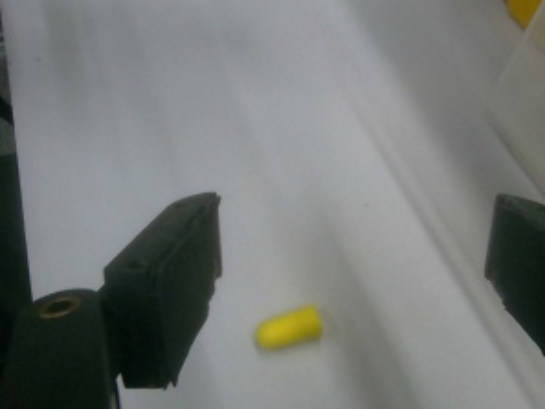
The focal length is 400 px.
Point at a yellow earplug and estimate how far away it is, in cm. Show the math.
Location: (292, 329)
Endpoints: (255, 337), (320, 319)
Size in the image = sqrt((320 - 255)^2 + (337 - 319)^2) = 67 px
Actual size ≈ 2.5 cm
Distance = focal length * actual size / size in the image = 400 * 2.5 / 67 = 14.9 cm
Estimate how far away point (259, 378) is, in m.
0.149
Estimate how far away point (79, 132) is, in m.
0.195
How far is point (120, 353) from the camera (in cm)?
6.7
